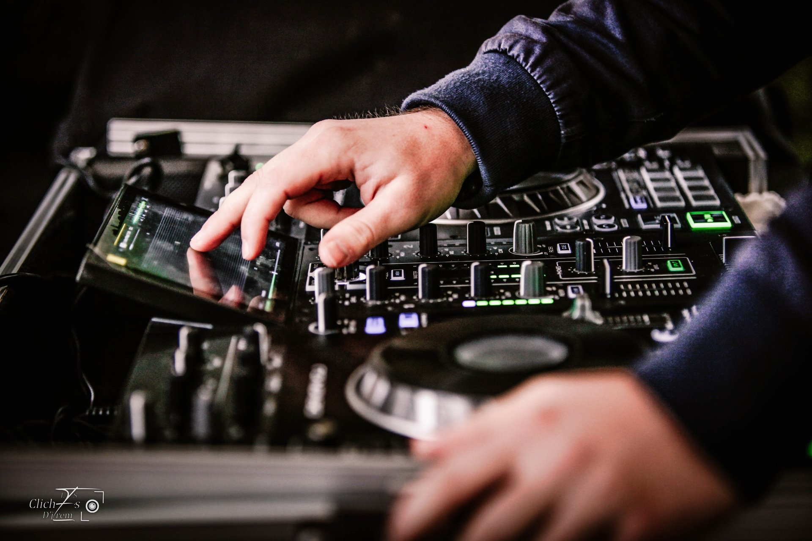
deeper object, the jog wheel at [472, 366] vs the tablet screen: the tablet screen
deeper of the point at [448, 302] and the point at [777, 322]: the point at [448, 302]
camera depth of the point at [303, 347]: 686 mm
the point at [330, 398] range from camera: 625 mm
